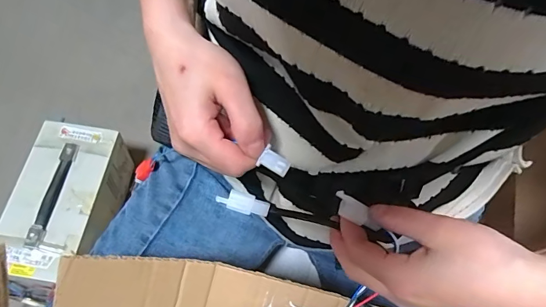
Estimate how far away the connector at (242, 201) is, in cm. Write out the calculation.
Edge pixels: (216, 196), (267, 214)
Physical size: about 3.9 cm
Apparent size = sqrt((267 - 216)^2 + (214 - 196)^2) = 54 px
Focal length: about 390 px
Distance = focal length * physical size / apparent size = 390 * 3.9 / 54 = 28.2 cm
